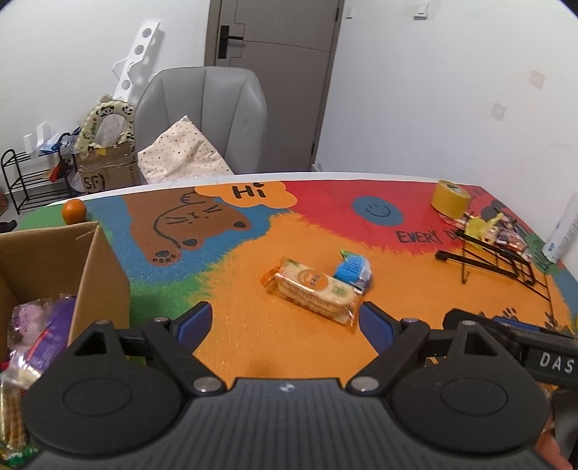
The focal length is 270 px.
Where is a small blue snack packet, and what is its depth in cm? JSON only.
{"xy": [352, 269], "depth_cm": 28.4}
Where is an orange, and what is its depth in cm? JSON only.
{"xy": [74, 212], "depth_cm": 30.2}
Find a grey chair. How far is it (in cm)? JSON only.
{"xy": [202, 116], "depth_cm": 86.3}
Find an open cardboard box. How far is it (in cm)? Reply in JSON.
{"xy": [87, 275], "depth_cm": 14.0}
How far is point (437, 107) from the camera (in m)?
0.86
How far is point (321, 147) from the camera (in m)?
1.94
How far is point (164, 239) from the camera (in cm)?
32.2
